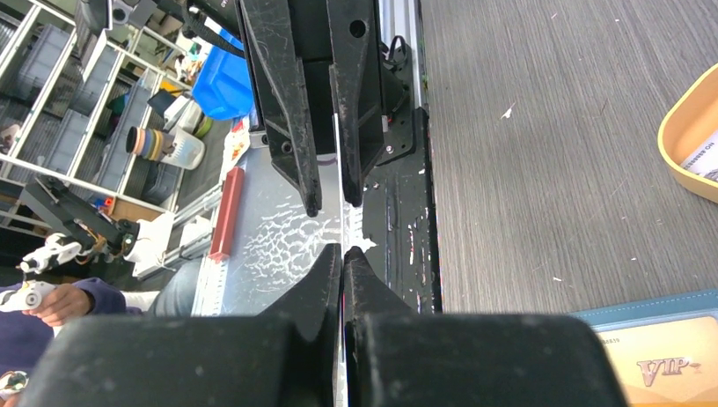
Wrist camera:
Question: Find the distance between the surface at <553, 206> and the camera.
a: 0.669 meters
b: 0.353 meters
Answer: b

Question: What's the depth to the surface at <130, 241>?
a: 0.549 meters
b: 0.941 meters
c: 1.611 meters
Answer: b

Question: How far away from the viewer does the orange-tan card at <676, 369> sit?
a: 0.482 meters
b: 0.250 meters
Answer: b

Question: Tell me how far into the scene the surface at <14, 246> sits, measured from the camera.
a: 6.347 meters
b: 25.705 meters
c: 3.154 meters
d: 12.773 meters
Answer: c

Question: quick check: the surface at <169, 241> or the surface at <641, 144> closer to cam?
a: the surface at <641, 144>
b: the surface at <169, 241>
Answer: a

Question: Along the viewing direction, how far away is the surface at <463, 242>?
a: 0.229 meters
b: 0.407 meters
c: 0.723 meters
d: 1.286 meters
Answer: b

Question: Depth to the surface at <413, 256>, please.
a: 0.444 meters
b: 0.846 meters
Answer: a

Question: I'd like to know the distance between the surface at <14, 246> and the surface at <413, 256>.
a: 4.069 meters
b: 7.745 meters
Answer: a

